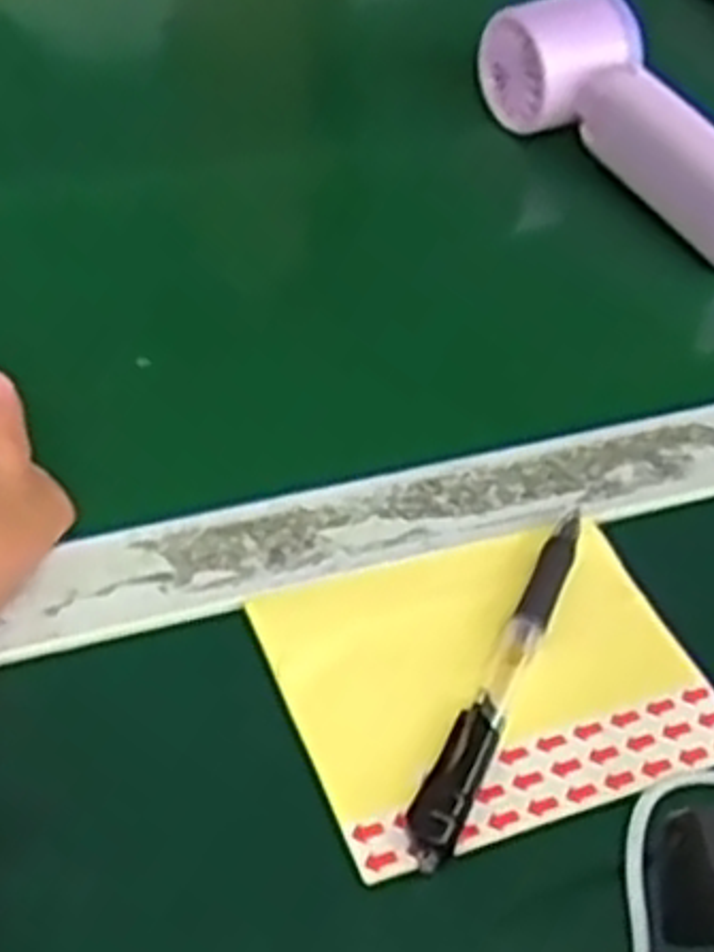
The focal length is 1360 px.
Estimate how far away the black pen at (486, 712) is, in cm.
40.1
